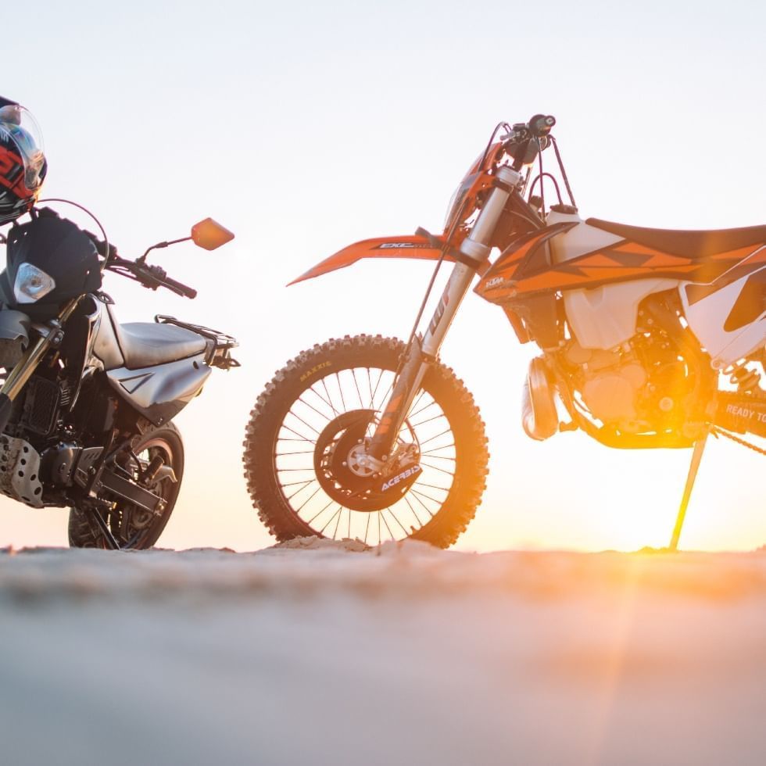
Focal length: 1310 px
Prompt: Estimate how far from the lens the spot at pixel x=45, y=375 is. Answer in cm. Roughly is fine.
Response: 376 cm from the camera.

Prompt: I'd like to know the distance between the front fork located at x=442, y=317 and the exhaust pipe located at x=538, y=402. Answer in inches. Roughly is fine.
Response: Somewhere around 15 in.

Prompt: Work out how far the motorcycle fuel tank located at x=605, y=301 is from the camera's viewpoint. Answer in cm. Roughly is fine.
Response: About 365 cm.

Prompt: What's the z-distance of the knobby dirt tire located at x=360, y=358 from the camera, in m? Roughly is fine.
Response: Approximately 3.84 m.

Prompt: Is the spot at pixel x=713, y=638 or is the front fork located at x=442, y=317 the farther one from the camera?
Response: Farther: the front fork located at x=442, y=317

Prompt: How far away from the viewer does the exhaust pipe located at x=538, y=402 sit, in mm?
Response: 3725 mm, roughly.

